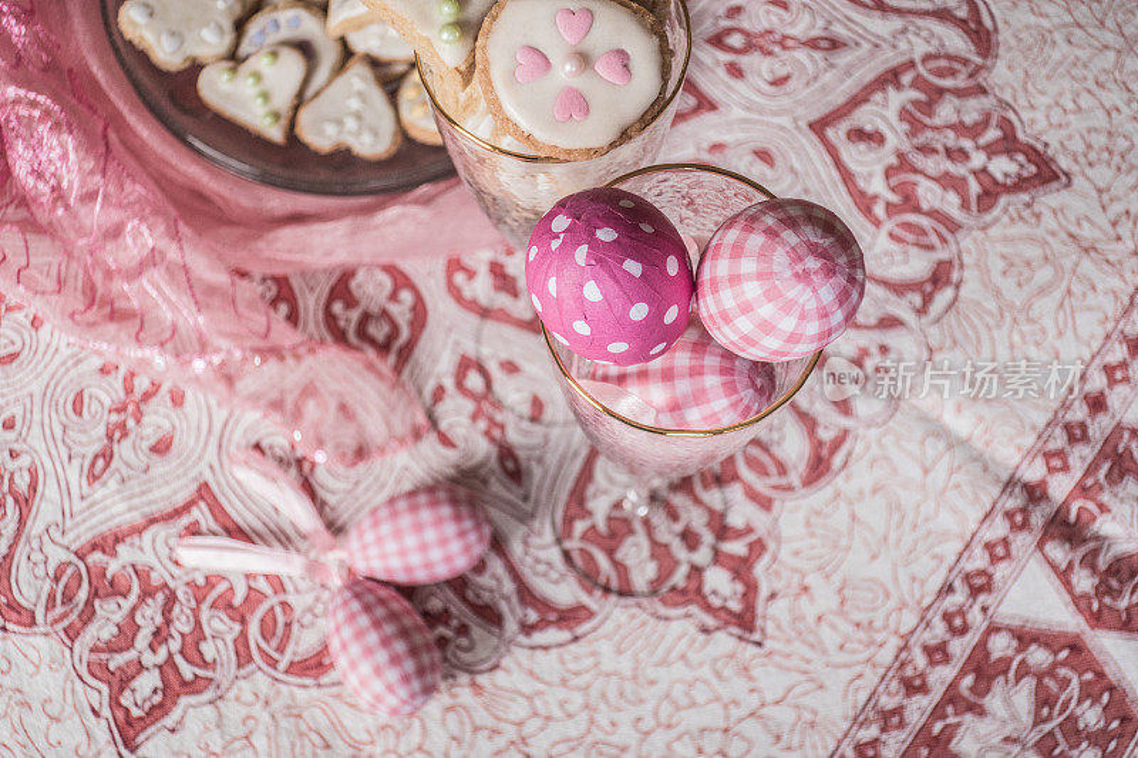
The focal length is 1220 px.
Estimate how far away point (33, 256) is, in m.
0.495
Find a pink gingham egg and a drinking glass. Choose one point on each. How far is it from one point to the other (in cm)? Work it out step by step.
Pink gingham egg: pixel (696, 384), depth ≈ 38.5 cm
Drinking glass: pixel (646, 441), depth ≈ 39.6 cm
Gap in the image plane ≈ 2.4 cm
Depth gap = 39.6 − 38.5 = 1.1 cm
Total distance = √(gap in the image plane² + depth gap²) = √(2.4² + 1.1²) = 2.6 cm
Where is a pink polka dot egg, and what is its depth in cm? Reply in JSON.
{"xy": [610, 276], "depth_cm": 34.2}
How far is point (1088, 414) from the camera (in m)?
0.508
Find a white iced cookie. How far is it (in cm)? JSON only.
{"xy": [256, 90], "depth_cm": 50.4}
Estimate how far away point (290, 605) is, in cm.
49.1
